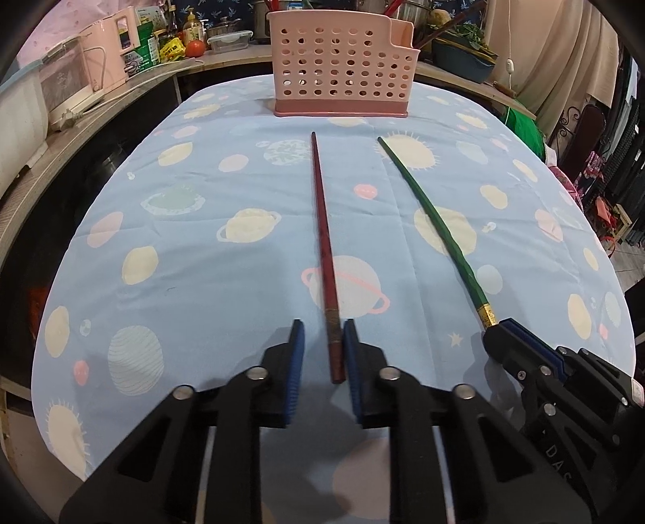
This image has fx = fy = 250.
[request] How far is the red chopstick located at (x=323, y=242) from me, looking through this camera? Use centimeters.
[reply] Around 16.0 centimeters.
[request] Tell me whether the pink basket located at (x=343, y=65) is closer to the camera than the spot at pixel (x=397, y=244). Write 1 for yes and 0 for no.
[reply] 0
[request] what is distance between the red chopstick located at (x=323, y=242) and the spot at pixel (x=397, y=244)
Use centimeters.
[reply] 5.0 centimeters
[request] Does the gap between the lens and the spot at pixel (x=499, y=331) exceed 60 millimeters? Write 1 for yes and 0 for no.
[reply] 1
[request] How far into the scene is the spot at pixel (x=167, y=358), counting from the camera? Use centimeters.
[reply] Around 11.4 centimeters.
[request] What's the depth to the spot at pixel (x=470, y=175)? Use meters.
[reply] Depth: 0.219 meters.
